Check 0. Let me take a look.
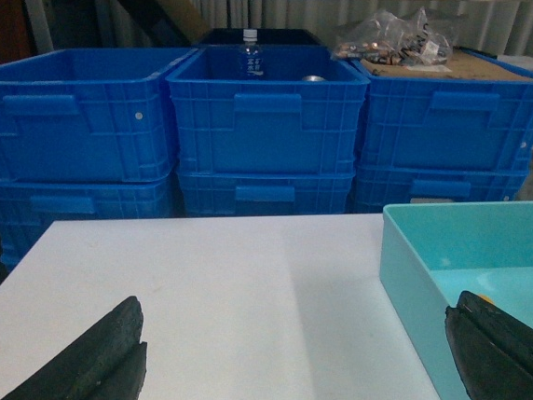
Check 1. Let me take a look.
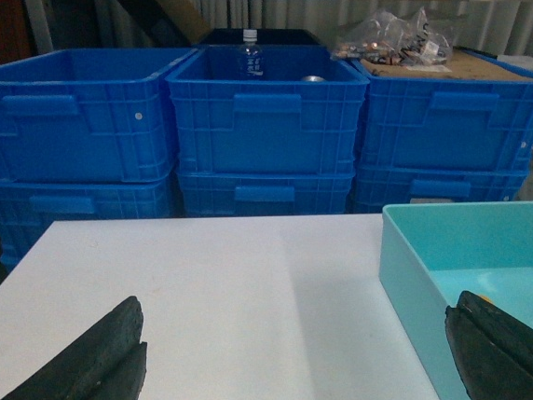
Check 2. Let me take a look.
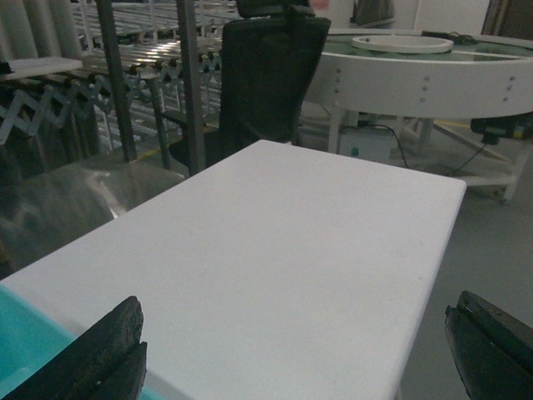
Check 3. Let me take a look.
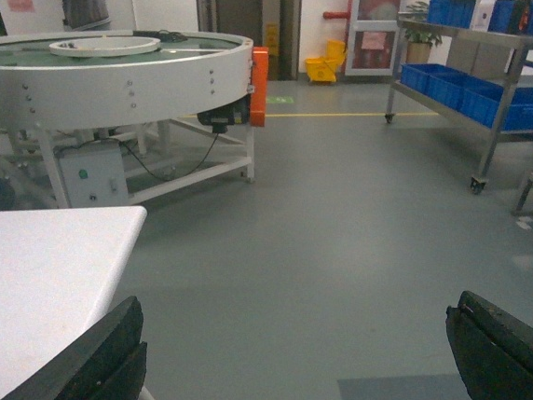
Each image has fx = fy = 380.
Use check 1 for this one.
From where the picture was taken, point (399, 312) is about 424 millimeters away.
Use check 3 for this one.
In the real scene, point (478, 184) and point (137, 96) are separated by 2077 millimeters, point to point.
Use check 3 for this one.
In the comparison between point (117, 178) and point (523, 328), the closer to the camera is point (523, 328).
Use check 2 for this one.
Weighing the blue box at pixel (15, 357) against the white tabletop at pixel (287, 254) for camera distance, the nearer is the blue box.
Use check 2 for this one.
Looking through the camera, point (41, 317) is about 309 millimeters away.
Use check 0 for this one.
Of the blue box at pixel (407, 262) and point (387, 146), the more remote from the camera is point (387, 146).
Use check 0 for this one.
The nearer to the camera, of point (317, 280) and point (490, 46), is point (317, 280).
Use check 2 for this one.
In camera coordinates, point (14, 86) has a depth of 1402 millimeters.
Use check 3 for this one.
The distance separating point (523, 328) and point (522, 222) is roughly 2476 millimeters.
